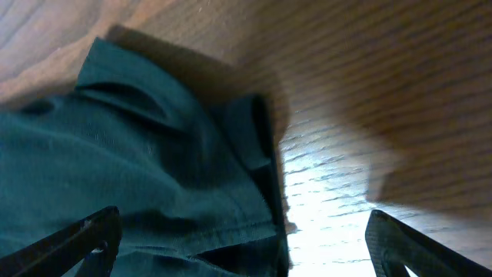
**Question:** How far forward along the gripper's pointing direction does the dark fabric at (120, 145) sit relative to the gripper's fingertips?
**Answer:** 2.2 inches

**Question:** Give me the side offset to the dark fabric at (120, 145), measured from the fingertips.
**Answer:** Left by 2.8 inches

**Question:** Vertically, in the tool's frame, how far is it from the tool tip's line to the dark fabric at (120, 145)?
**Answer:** Up by 0.3 inches

